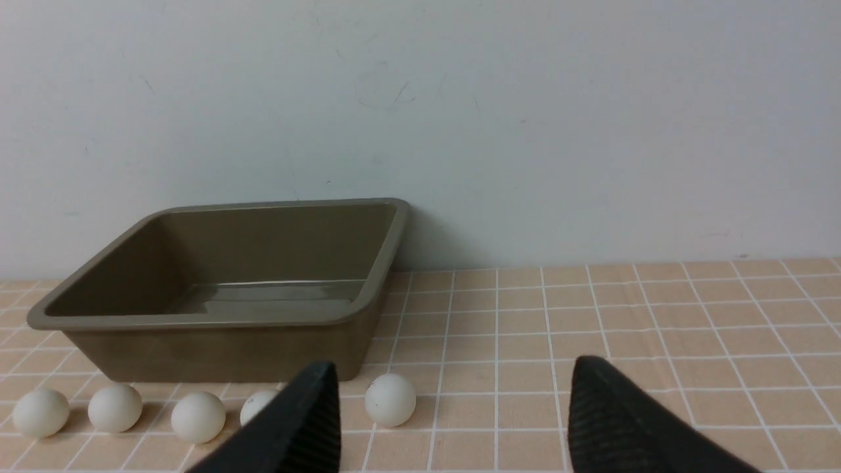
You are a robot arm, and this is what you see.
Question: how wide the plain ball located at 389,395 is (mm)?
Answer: 38 mm.

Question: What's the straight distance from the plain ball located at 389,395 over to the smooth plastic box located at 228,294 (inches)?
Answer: 12.0 in.

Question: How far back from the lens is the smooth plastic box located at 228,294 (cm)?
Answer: 67.4 cm.

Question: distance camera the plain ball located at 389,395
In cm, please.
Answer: 44.9 cm.

